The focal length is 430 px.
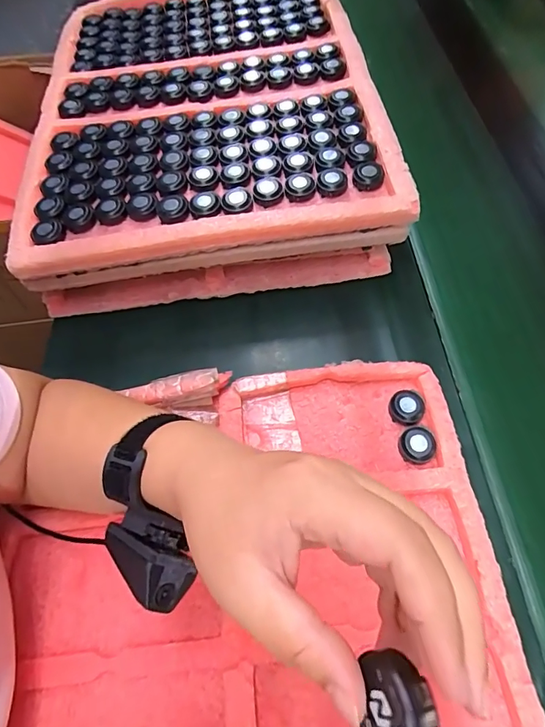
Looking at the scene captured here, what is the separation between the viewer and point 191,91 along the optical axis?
0.493 meters

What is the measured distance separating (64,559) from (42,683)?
2.98 inches

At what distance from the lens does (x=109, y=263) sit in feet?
1.287

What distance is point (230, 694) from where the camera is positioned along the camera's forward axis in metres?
0.299

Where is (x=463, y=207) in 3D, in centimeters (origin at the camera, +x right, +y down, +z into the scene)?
(24.6, -20.1, 53.5)

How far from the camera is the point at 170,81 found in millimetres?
502

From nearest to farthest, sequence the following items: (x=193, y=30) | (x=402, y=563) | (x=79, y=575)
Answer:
(x=402, y=563)
(x=79, y=575)
(x=193, y=30)

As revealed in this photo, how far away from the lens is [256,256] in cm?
40.8

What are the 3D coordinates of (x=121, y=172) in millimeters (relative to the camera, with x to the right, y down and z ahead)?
(-156, -199, 431)

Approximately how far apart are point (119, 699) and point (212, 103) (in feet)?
1.818

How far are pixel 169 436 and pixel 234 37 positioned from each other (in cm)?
56.3

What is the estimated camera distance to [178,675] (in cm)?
31.3

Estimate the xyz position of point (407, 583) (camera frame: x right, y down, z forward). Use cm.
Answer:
(4.2, 6.8, 13.9)

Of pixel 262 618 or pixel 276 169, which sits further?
pixel 276 169

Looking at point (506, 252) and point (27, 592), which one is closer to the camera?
point (27, 592)

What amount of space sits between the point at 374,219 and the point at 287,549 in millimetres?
305

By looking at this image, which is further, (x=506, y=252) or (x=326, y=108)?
(x=506, y=252)

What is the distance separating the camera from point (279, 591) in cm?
16.3

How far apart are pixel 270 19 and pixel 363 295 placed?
420 millimetres

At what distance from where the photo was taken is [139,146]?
1.457 feet

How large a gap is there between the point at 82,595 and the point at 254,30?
2.176 ft

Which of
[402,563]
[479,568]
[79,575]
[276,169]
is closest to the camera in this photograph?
[402,563]

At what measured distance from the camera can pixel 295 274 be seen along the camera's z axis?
18.19 inches
